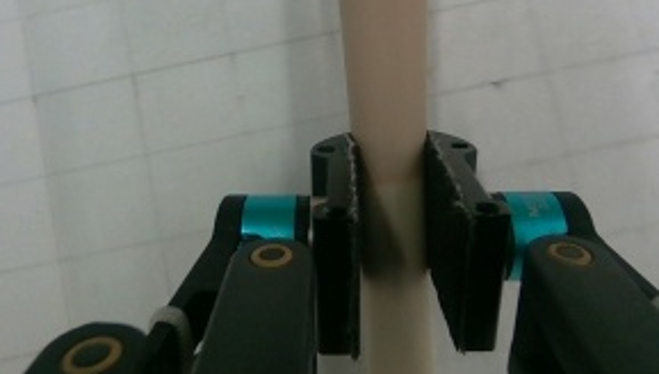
**Question:** depth from camera for the point at [379, 21]
(Unit: cm)
**Answer:** 8.2

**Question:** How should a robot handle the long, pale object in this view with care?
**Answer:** It should keep a firm, even grip on both sides and move slowly so that the ends outside the view do not strike anything.

**Question:** How far does the camera sit from pixel [587, 115]? (Unit: cm)
**Answer:** 10.9

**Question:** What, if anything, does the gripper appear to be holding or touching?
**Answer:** The gripper appears to be holding a long, pale, rod-like object between its two black jaws.

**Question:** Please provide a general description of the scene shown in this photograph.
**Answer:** The photograph looks past a pair of dark gripper fingers with teal accents towards a pale surface marked with a grid of lines. A long, light-coloured, rod-like object runs from the top of the view to the bottom, passing between the two fingers. No other separate items are plainly visible on the surface.

